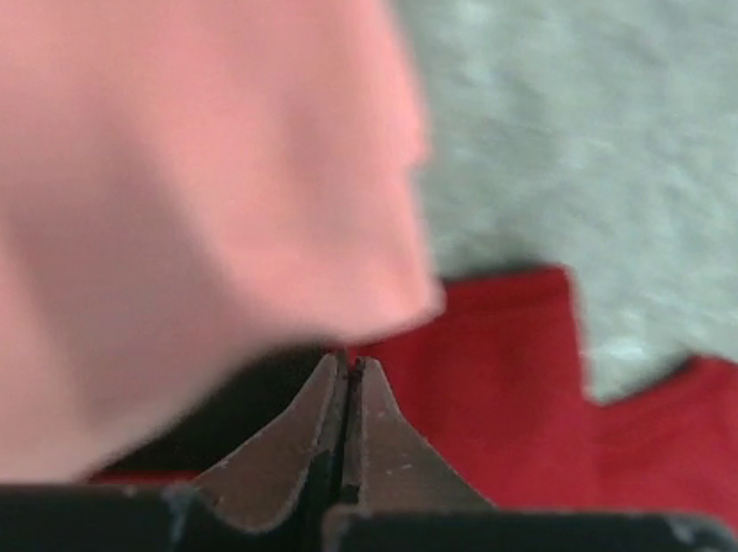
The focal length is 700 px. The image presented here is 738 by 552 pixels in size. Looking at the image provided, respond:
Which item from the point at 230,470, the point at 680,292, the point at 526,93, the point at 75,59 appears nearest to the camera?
the point at 230,470

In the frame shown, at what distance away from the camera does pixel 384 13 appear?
155mm

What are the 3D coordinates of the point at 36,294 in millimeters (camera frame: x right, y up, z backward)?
(-67, -4, -141)

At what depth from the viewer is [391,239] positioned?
17.6 cm

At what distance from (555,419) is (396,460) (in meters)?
0.15

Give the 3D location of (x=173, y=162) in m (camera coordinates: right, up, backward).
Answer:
(-0.040, 0.023, -0.144)

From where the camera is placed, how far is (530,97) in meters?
0.19

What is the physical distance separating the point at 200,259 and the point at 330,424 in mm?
67

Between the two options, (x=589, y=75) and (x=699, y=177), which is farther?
(x=699, y=177)

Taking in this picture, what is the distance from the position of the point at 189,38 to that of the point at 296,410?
0.08 m

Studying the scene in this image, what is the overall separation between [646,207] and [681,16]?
0.06m

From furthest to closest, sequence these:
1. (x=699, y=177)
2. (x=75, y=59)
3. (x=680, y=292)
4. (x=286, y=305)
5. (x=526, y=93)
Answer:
1. (x=680, y=292)
2. (x=699, y=177)
3. (x=526, y=93)
4. (x=286, y=305)
5. (x=75, y=59)

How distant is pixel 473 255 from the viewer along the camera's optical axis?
0.21 metres

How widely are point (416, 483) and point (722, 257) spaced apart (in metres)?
0.23

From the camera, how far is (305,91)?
150 millimetres

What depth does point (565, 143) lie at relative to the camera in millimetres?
205

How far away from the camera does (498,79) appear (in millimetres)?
185

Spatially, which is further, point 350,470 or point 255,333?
point 255,333

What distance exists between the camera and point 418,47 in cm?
17.0

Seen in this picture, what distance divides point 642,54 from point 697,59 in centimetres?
2.5

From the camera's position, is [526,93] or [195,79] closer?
[195,79]

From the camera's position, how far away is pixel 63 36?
12.5 cm

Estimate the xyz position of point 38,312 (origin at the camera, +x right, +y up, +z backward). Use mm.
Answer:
(-67, -7, -143)
